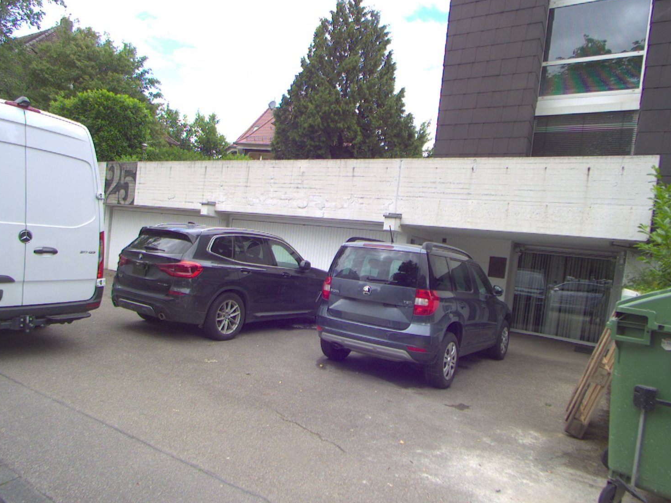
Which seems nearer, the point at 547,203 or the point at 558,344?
the point at 547,203

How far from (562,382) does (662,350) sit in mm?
3999

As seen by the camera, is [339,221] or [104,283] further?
[339,221]

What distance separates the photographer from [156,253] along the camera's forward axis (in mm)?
6213

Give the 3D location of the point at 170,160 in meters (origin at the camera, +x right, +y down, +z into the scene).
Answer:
(-5.91, -3.13, 16.14)

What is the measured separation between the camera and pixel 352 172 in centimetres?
1002

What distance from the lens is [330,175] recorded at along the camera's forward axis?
1029cm

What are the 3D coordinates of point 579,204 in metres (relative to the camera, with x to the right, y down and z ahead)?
(4.16, -0.77, 7.75)

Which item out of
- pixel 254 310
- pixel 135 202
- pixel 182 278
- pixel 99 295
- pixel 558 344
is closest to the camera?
pixel 99 295

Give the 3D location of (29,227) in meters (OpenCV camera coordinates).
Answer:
(-3.23, -0.24, 4.71)

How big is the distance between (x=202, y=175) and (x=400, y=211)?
6001 mm

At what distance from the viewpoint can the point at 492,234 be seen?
912cm

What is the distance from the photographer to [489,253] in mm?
10621

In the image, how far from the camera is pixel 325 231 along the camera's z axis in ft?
36.1

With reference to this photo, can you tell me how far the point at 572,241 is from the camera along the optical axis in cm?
859

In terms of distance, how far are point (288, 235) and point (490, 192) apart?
17.0 feet

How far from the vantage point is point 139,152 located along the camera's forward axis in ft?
52.0

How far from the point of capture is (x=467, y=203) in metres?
8.70

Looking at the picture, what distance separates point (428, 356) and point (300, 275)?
143 inches

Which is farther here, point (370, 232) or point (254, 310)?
point (370, 232)

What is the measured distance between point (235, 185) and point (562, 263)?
8195mm

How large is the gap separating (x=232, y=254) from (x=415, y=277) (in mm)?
3108

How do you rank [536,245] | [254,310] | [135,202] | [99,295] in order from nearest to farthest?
[99,295], [254,310], [536,245], [135,202]
